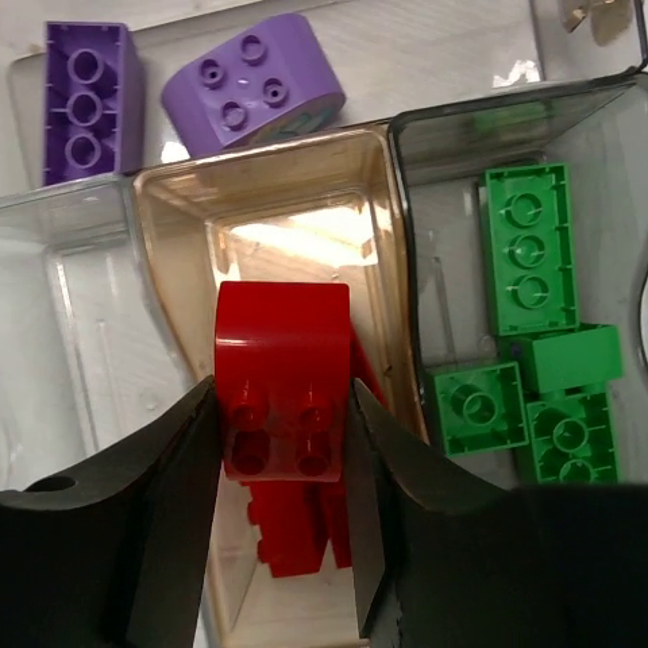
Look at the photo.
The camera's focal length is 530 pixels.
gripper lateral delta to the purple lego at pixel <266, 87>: Left: 0.008m.
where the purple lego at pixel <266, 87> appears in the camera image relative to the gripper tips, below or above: Above.
